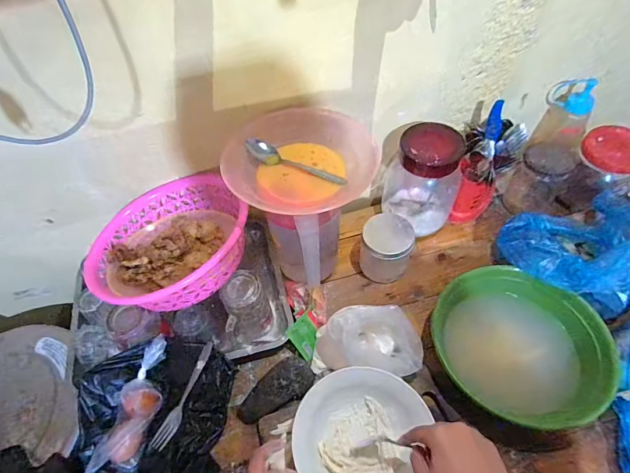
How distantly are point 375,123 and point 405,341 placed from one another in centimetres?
37.5

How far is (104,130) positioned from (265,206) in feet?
0.905

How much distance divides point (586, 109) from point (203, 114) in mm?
704

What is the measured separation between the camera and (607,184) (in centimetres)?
72.1

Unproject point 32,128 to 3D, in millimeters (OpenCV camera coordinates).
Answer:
(-420, -159, 539)

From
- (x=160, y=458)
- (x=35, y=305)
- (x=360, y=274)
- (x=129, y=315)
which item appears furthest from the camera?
(x=35, y=305)

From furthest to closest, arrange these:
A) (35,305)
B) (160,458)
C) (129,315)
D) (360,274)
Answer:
(35,305) → (360,274) → (129,315) → (160,458)

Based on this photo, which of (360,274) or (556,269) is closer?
(556,269)

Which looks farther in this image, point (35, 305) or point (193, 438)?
point (35, 305)

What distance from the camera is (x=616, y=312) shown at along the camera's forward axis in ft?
2.023

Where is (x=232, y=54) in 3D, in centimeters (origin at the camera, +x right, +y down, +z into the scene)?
(-11.6, -25.0, 52.0)

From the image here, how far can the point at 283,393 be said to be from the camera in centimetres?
56.1

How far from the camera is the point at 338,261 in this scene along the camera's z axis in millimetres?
751

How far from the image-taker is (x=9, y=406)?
0.648 meters

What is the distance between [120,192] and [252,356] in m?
0.374

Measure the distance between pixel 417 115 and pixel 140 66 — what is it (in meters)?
0.460

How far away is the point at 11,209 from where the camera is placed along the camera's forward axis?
2.169 feet

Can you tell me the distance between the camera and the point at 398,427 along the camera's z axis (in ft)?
1.746

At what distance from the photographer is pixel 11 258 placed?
0.770m

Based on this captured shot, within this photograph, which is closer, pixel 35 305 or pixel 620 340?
pixel 620 340

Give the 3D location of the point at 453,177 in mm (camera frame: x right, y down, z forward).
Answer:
(251, -107, 701)

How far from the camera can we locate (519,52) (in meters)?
0.653

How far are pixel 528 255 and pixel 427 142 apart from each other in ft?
0.808
